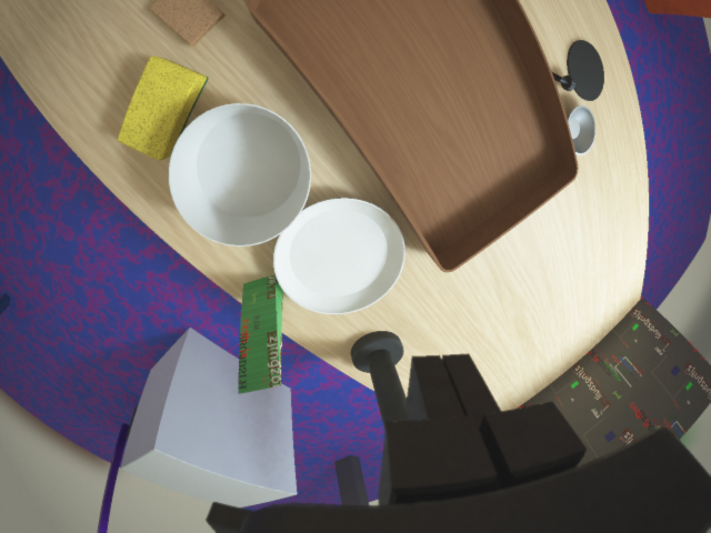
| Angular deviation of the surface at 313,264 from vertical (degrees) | 90 |
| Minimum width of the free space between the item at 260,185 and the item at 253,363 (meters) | 0.08 |
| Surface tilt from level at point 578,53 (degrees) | 0 |
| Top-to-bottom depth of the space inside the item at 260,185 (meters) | 0.06 |
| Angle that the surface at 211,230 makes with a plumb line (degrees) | 6 |
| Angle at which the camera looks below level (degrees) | 57 |
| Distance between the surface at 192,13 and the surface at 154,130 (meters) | 0.13 |
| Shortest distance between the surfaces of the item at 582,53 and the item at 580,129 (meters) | 0.02 |
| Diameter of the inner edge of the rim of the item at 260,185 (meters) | 0.14 |
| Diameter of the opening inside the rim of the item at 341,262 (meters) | 0.16 |
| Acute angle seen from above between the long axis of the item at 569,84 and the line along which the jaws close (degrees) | 4 |
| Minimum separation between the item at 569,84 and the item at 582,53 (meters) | 0.01 |
